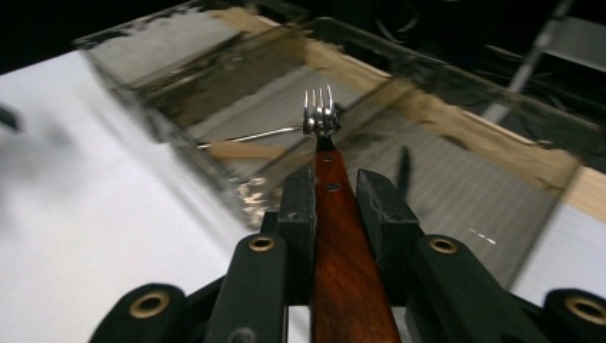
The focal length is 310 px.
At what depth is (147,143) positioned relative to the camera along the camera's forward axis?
1.212 ft

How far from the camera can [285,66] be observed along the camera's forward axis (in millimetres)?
421

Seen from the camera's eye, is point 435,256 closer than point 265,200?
Yes

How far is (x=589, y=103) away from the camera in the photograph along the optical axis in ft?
4.673

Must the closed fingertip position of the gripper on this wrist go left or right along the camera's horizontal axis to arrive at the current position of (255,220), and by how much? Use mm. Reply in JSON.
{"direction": "left", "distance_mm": 50}

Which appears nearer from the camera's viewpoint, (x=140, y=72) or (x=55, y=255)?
(x=55, y=255)

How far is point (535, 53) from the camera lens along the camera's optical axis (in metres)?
1.330

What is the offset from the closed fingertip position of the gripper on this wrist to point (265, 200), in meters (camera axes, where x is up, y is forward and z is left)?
(-0.018, 0.147, 0.040)

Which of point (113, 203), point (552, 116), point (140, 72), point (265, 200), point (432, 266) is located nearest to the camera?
point (432, 266)

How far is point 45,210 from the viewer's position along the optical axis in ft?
1.018

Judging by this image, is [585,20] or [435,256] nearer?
[435,256]

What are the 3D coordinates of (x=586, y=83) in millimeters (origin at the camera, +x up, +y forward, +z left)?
(432, 1519, -1396)

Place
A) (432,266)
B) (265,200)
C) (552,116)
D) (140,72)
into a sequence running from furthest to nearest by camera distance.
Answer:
(140,72) → (552,116) → (265,200) → (432,266)

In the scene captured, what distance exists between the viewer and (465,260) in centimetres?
6.5

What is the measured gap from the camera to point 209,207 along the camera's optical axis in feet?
1.007

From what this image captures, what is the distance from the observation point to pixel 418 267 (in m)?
0.068

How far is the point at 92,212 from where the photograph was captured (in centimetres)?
30.8

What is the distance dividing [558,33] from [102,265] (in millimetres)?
1799

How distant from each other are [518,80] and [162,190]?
5.225 feet

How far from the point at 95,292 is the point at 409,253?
0.280 m

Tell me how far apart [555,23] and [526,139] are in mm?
1532

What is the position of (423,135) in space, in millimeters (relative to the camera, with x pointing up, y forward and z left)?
(43, 369, -144)

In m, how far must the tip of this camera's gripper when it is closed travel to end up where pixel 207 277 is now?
0.192

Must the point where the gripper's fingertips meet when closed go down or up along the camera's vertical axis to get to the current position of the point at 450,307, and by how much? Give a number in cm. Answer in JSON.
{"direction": "down", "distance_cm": 1.7}

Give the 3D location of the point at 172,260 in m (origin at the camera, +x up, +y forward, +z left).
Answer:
(-0.079, 0.272, 0.115)

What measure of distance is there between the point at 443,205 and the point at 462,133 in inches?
3.97

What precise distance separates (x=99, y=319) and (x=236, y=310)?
0.258 m
